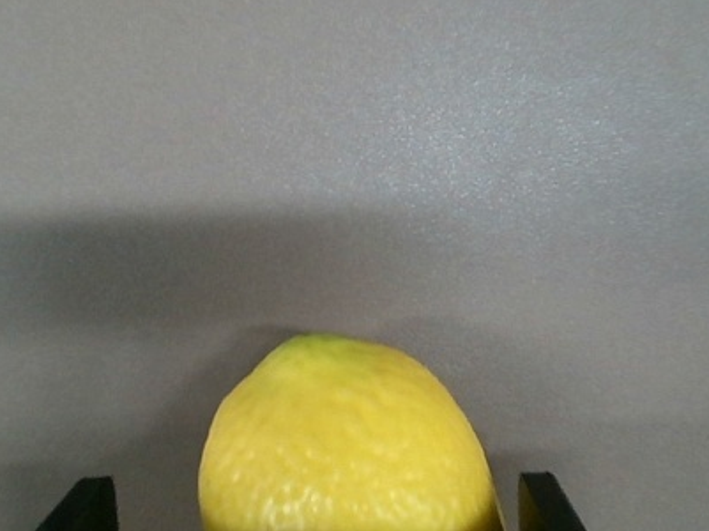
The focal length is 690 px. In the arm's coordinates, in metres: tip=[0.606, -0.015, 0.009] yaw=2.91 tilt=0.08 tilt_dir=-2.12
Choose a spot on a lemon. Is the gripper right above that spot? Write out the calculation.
Lemon: pixel (350, 508)
Going straight down, the gripper lands at: (320, 485)
Error right in the image ≈ 0.008 m
Error up in the image ≈ 0.011 m (as if seen from straight overhead; perspective puts the point's pixel below the landing spot)
Image right, in the arm's axes = (cos(yaw), sin(yaw)) = (cos(2.91), sin(2.91)) = (-0.973, 0.230)
Image up, in the arm's axes = (-sin(yaw), cos(yaw)) = (-0.230, -0.973)
Move = error right × image right + error up × image up = 0.008 × (-0.973, 0.230) + 0.011 × (-0.230, -0.973) = (-0.010, -0.009) m
Target = tip + move = (0.606, -0.015) + (-0.010, -0.009) = (0.596, -0.024) m
Distance to move = √((-0.010)² + (-0.009)²) = 0.013 m
Lined up (within 0.02 m)? 0.013 < 0.02, so yes
